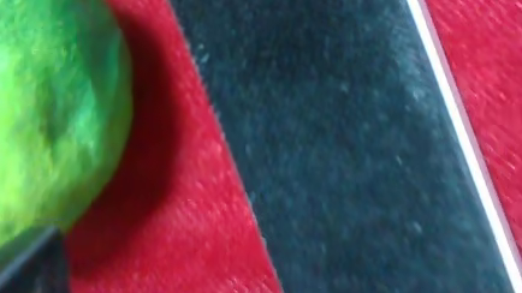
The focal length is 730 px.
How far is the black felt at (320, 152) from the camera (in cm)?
18.2
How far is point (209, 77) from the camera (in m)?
0.18
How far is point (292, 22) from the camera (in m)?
0.18
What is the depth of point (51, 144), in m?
0.17
